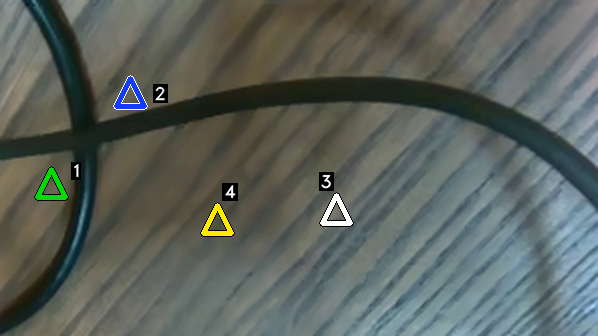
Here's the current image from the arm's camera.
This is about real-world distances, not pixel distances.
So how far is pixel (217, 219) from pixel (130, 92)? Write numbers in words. thirty-three millimetres
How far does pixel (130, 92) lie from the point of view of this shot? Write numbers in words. one hundred thirty-two millimetres
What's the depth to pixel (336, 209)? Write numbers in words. one hundred forty-three millimetres
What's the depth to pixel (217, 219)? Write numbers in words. one hundred forty-one millimetres
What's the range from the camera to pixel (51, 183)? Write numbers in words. one hundred thirty-six millimetres
